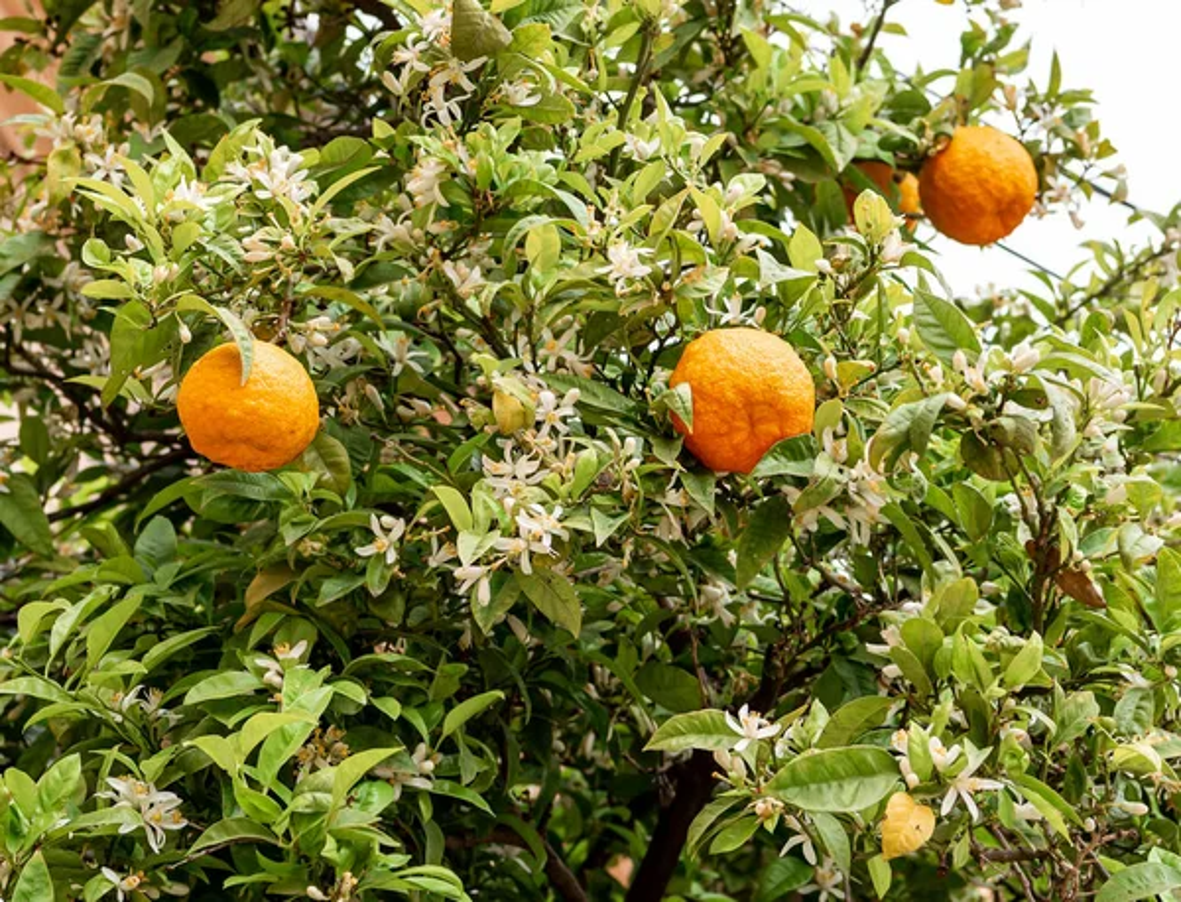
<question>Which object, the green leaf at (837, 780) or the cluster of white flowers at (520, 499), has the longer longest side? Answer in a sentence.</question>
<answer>In actual size, the bigger of the cluster of white flowers at (520, 499) and the green leaf at (837, 780) is the cluster of white flowers.</answer>
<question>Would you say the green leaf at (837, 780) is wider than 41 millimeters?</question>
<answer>Nope.</answer>
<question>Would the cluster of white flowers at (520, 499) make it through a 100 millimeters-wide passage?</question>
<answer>Yep.</answer>
